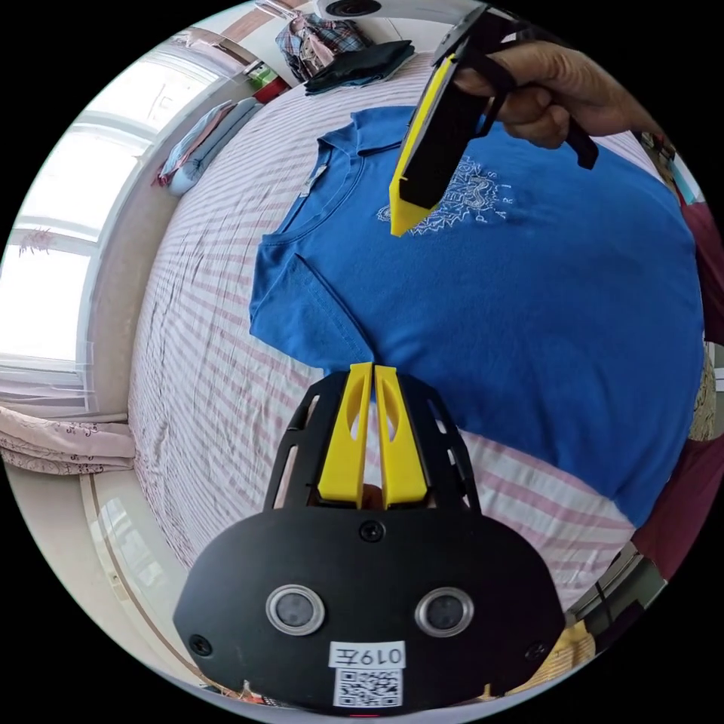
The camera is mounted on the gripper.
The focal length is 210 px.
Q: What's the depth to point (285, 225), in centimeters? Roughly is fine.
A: 56 cm
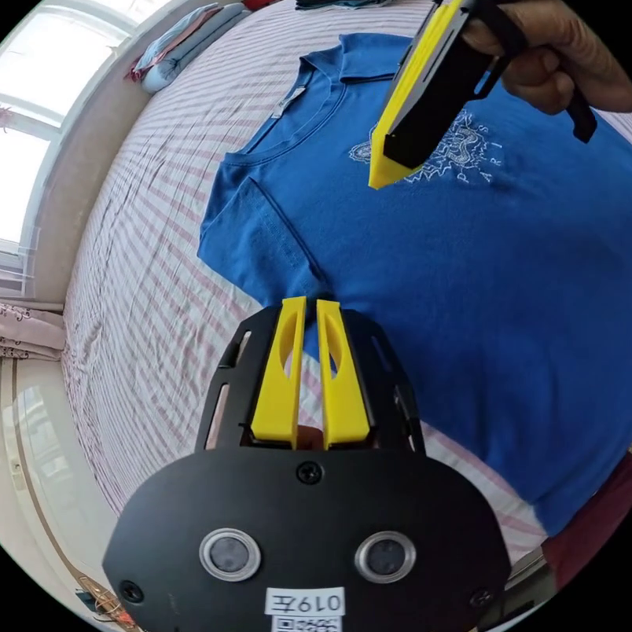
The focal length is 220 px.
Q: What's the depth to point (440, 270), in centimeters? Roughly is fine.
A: 33 cm
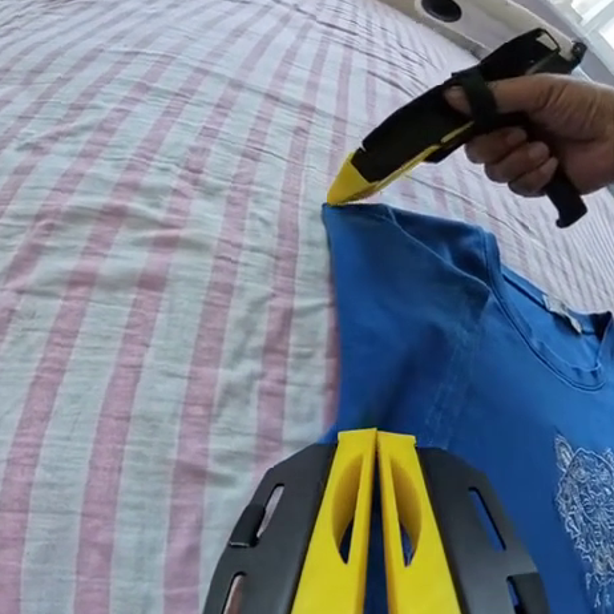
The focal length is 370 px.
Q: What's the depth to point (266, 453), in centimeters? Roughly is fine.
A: 32 cm
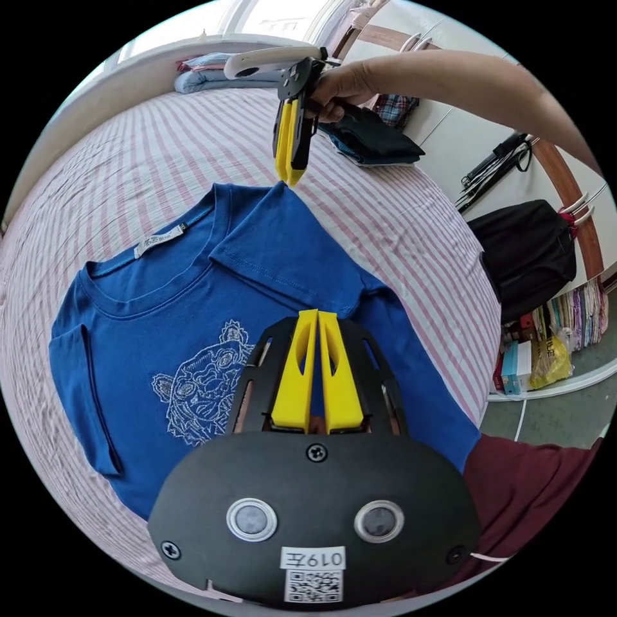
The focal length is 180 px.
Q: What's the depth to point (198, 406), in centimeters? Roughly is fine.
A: 29 cm
